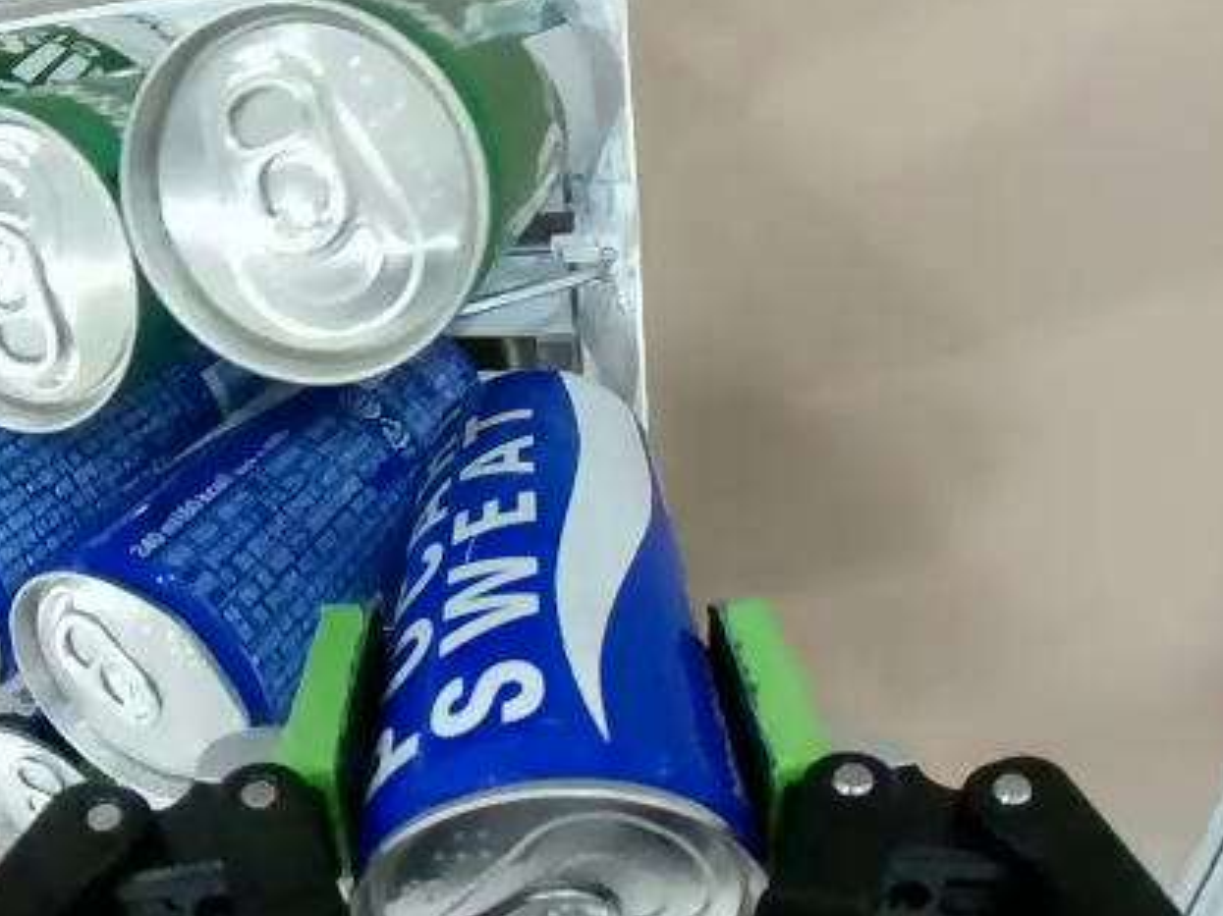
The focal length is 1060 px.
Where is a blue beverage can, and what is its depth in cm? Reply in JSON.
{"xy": [546, 787], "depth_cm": 10.2}
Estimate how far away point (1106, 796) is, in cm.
31.3
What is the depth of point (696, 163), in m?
0.268
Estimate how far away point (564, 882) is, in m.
0.105
